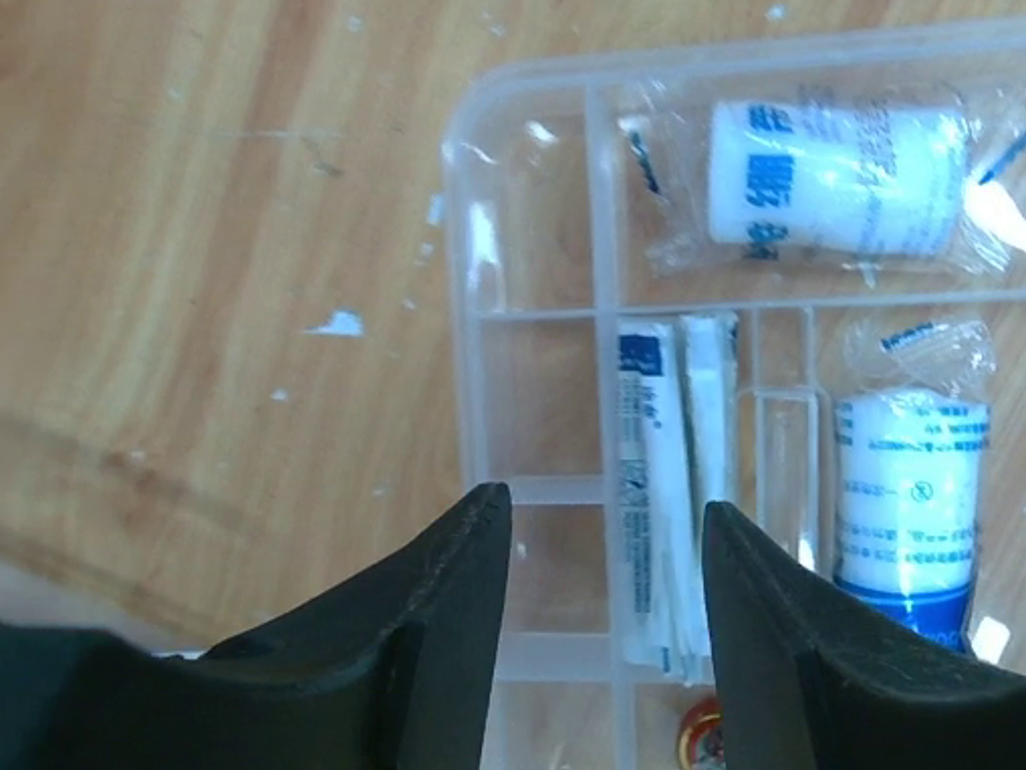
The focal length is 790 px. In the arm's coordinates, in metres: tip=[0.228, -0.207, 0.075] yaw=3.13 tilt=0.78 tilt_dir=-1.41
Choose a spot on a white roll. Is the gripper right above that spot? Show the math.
White roll: pixel (861, 180)
Where the gripper would land: (631, 474)
Offset right in the picture ≈ 0.047 m
Offset up in the picture ≈ 0.066 m
Picture right, in the arm's axes = (cos(yaw), sin(yaw)) = (cos(3.13), sin(3.13)) = (-1.000, 0.012)
Picture up, in the arm's axes = (-sin(yaw), cos(yaw)) = (-0.012, -1.000)
Move = offset right · picture right + offset up · picture up = 0.047 · (-1.000, 0.012) + 0.066 · (-0.012, -1.000) = (-0.048, -0.065) m
Target = tip + move = (0.228, -0.207) + (-0.048, -0.065) = (0.180, -0.272) m
Length of the move = √((-0.048)² + (-0.065)²) = 0.081 m
Lined up (within 0.02 m)? 0.081 ≥ 0.02, so no
